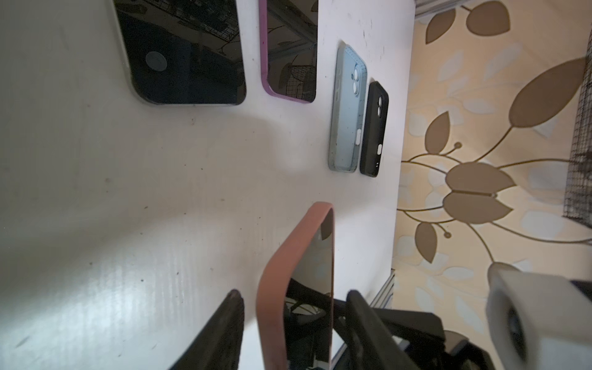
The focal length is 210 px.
Query: What's the distance from my viewpoint to the spot at pixel <384, 51>?
A: 27.2 centimetres B: 39.2 centimetres
Result: B
Query: Camera distance of the spot at pixel <276, 261>?
A: 7.5 centimetres B: 11.4 centimetres
Result: A
Query: Distance of the spot at pixel <161, 355> from camera < 6 centimetres?
A: No B: Yes
Result: A
Query: How much distance separates the camera from the spot at pixel <333, 121>?
A: 15.6 centimetres B: 44.8 centimetres C: 26.4 centimetres
Result: C
Query: Give me the direct distance from the spot at pixel <276, 261> to the spot at pixel <161, 355>.
A: 6.4 centimetres B: 12.0 centimetres
Result: B
Query: Please tell me the depth of the spot at pixel <238, 32> as seen from the camera.
A: 3.9 centimetres B: 27.2 centimetres C: 7.4 centimetres D: 14.2 centimetres
Result: D
Query: camera to the spot at pixel <60, 121> distance pls
A: 23.4 centimetres B: 8.9 centimetres C: 5.4 centimetres D: 14.4 centimetres
Result: B
Query: how about the spot at pixel <267, 144>, is it farther than 42 centimetres from the camera
A: No B: Yes
Result: A
